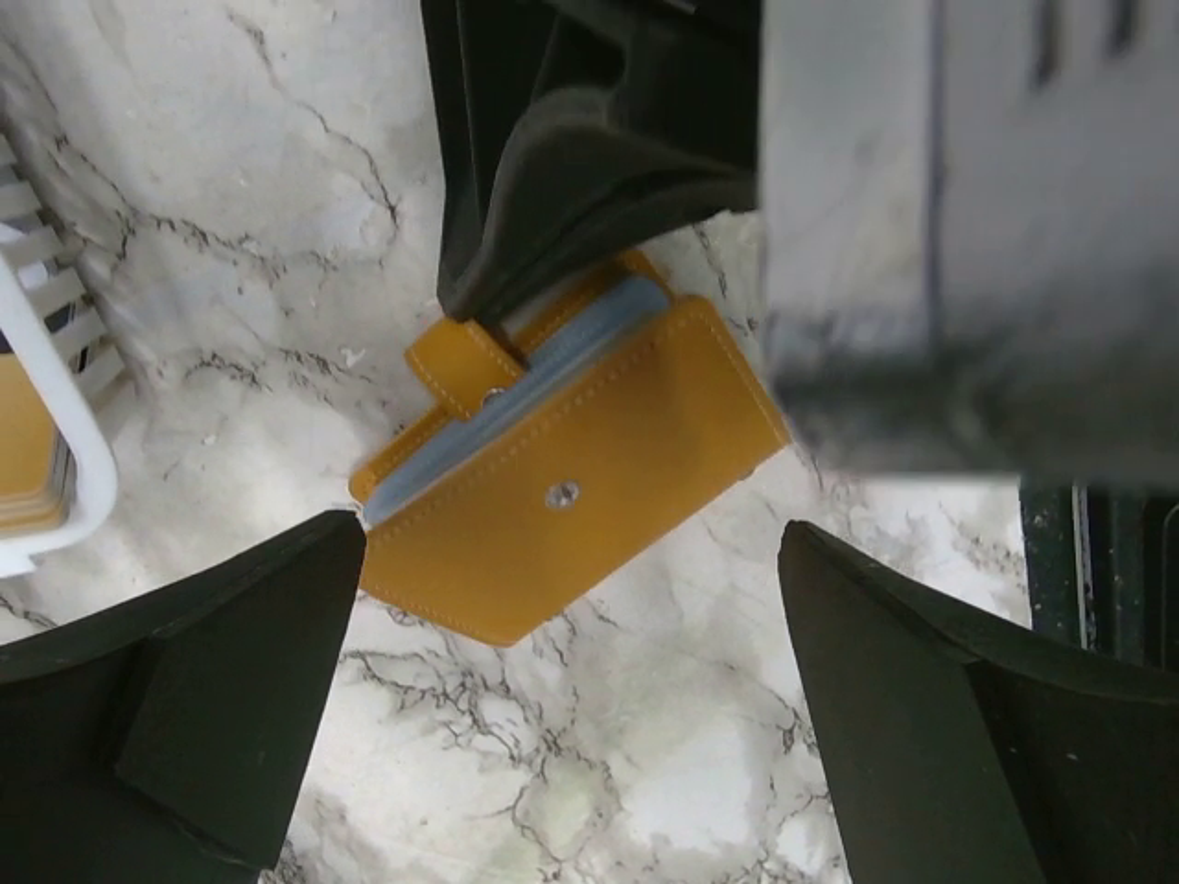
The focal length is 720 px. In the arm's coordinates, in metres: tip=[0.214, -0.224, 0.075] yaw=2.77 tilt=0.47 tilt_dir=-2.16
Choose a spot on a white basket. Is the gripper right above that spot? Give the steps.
White basket: pixel (46, 354)
Going straight down, the gripper lands at: (557, 492)
Offset right in the image ~ -0.099 m
Offset up in the image ~ 0.039 m
Image right, in the arm's axes = (cos(yaw), sin(yaw)) = (cos(2.77), sin(2.77)) = (-0.932, 0.363)
Image up, in the arm's axes = (-sin(yaw), cos(yaw)) = (-0.363, -0.932)
Move = offset right * image right + offset up * image up = -0.099 * (-0.932, 0.363) + 0.039 * (-0.363, -0.932) = (0.078, -0.072) m
New position = tip + move = (0.214, -0.224) + (0.078, -0.072) = (0.292, -0.296) m
Length of the move = sqrt(0.078**2 + (-0.072)**2) = 0.106 m
Lined up (within 0.02 m)? 0.106 >= 0.02, so no
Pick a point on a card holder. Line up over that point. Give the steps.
Card holder: pixel (632, 409)
Going straight down, the gripper lands at: (557, 492)
Offset right in the image ~ 0.017 m
Offset up in the image ~ 0.020 m
Image right, in the arm's axes = (cos(yaw), sin(yaw)) = (cos(2.77), sin(2.77)) = (-0.932, 0.363)
Image up, in the arm's axes = (-sin(yaw), cos(yaw)) = (-0.363, -0.932)
Move = offset right * image right + offset up * image up = 0.017 * (-0.932, 0.363) + 0.020 * (-0.363, -0.932) = (-0.023, -0.012) m
New position = tip + move = (0.214, -0.224) + (-0.023, -0.012) = (0.191, -0.236) m
Length of the move = sqrt((-0.023)**2 + (-0.012)**2) = 0.026 m
Lined up already (within 0.02 m)? 0.026 >= 0.02, so no
